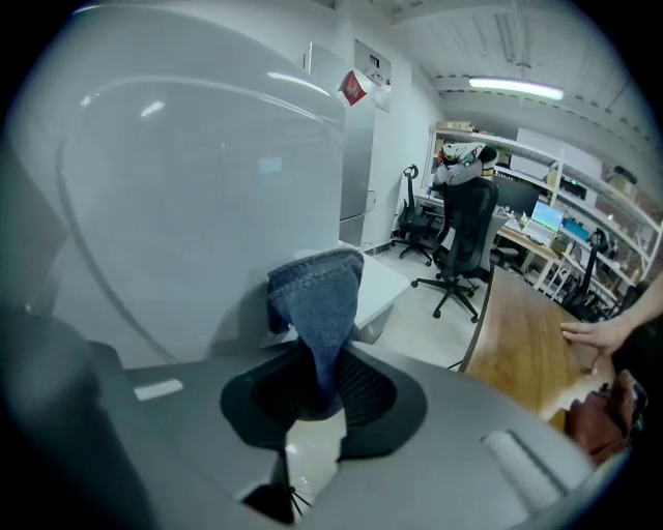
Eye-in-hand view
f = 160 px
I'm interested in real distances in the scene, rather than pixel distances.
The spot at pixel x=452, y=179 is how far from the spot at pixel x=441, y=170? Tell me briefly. approx 0.151 meters
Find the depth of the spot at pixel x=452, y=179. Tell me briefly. I'd estimate 0.701 meters.
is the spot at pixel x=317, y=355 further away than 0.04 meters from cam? yes
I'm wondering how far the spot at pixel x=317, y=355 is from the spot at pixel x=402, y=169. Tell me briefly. Just about 2.128 meters.
